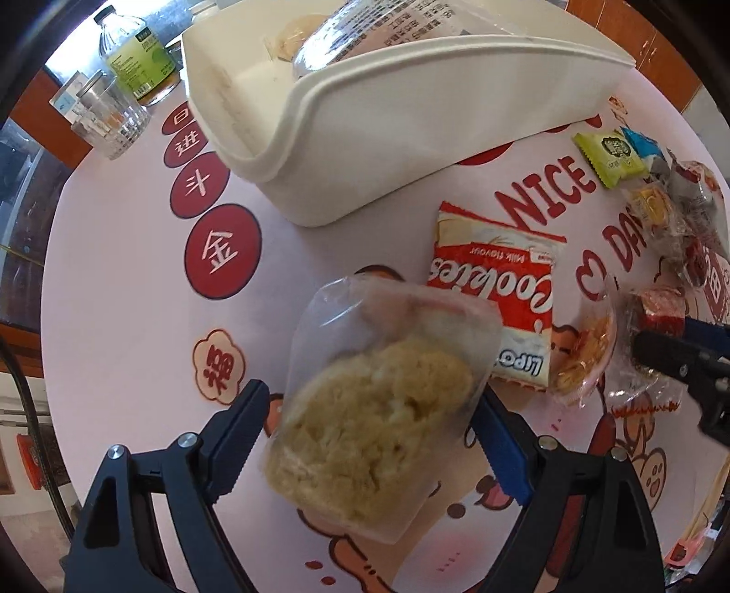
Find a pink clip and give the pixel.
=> Pink clip not found.
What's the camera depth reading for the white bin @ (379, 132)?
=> ~0.088m.
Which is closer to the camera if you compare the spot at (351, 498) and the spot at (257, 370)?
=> The spot at (351, 498).
